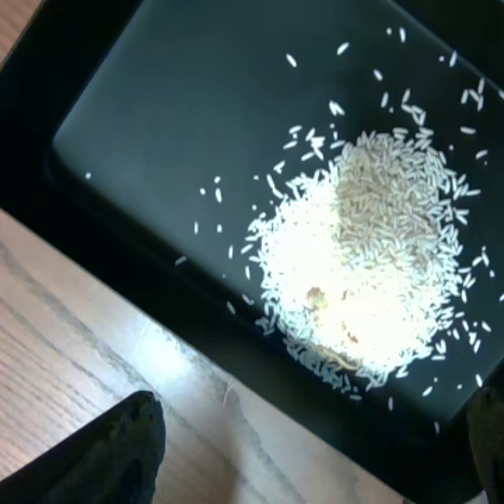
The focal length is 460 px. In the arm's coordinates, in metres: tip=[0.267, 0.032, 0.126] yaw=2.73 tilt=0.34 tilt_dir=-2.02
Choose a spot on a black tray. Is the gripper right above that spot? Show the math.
Black tray: pixel (93, 158)
Going straight down, the gripper lands at: (307, 290)
Gap right in the picture ~ -0.106 m
Gap up in the picture ~ 0.063 m
Picture right, in the arm's axes = (cos(yaw), sin(yaw)) = (cos(2.73), sin(2.73)) = (-0.916, 0.400)
Picture up, in the arm's axes = (-sin(yaw), cos(yaw)) = (-0.400, -0.916)
Move = gap right * picture right + gap up * picture up = -0.106 * (-0.916, 0.400) + 0.063 * (-0.400, -0.916) = (0.072, -0.100) m
Target = tip + move = (0.267, 0.032) + (0.072, -0.100) = (0.339, -0.068) m
Distance to move = sqrt(0.072**2 + (-0.100)**2) = 0.123 m
Lined up (within 0.02 m)? 0.123 >= 0.02, so no
